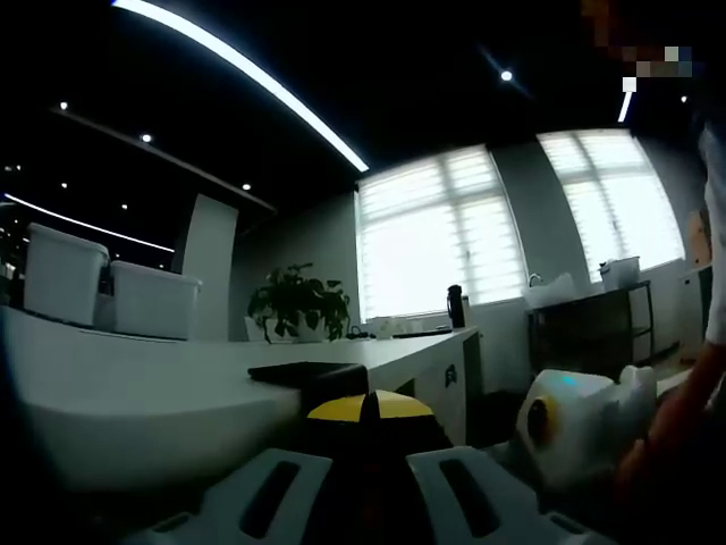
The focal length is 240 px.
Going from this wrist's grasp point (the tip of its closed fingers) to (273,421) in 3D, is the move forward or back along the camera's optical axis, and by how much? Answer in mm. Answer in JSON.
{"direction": "back", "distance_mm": 49}

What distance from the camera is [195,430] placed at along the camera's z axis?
4.8 cm

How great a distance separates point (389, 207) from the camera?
2.725m

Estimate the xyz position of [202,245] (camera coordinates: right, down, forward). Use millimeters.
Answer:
(-2162, -416, 2511)

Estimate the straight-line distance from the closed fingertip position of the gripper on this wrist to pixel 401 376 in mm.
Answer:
72

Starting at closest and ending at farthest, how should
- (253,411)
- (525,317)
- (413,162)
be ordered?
(253,411) → (525,317) → (413,162)

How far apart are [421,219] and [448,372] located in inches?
91.41

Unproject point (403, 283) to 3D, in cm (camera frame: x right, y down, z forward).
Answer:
(34.0, 5.3, 246.8)

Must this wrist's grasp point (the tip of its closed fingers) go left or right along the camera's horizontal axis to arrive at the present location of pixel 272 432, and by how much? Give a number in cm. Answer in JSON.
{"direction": "left", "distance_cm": 3.5}

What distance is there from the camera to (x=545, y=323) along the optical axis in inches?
56.48

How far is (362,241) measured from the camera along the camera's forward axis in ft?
9.241

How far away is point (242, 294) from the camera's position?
12.078ft

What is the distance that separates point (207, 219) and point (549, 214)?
4012 mm

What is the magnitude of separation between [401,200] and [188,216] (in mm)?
2812

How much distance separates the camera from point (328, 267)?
2.894m

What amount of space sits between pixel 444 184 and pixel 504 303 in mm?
1434

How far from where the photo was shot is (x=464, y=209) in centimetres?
228.2

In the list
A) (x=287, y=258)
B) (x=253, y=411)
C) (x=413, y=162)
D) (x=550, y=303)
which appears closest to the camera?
(x=253, y=411)

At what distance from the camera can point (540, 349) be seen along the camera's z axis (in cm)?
147.2

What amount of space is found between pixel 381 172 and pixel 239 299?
305.9 centimetres

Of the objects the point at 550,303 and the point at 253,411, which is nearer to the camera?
the point at 253,411

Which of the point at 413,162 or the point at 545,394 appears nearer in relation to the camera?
the point at 545,394

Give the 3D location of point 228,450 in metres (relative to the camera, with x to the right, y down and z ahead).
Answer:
(-0.048, 0.058, 0.055)

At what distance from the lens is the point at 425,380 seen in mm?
251

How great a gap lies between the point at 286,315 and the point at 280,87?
177.9cm

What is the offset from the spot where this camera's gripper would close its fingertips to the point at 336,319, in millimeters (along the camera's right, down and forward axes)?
(-127, 107, 771)

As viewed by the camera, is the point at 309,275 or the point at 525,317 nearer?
the point at 525,317
